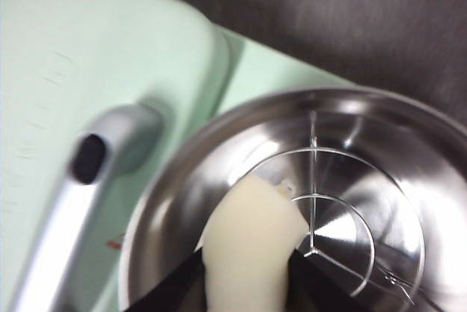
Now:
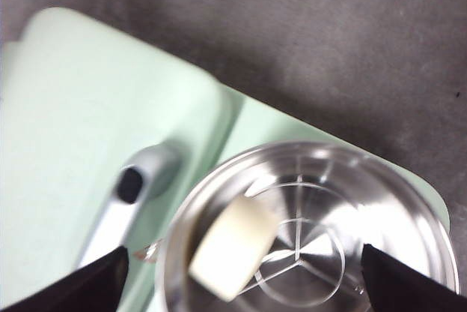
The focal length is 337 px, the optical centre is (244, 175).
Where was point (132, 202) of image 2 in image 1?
[92, 182]
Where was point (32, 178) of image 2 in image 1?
out of view
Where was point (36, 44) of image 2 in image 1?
out of view
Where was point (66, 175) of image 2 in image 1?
[21, 147]
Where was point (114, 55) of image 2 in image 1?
out of view
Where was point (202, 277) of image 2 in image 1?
hidden
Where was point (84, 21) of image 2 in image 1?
out of view
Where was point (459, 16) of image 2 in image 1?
out of view
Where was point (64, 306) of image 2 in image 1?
on the gripper
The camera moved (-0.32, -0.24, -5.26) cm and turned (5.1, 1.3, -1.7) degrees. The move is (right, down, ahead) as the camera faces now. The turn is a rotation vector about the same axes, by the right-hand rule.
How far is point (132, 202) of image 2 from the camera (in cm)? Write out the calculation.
Same point in image 1: (92, 182)
Lens distortion: small
Corrected for the turn = (92, 182) rotated by (-5.1, -1.3, 1.7) degrees = (81, 208)
Shift in x = 81 − 132 = -51 px
Pixels from centre = 81 − 244 = -163 px
Depth = (focal length × move right − pixels from centre × move ahead) / shift = (337 × (-0.32) − (-163) × (-5.26)) / (-51) = (-107.84 − 857.38) / (-51) = -965.22 / (-51) = 18.9 cm
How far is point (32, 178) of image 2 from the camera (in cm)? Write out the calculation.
Same point in image 1: out of view, so can't triangulate
Depth ≈ 24.6 cm
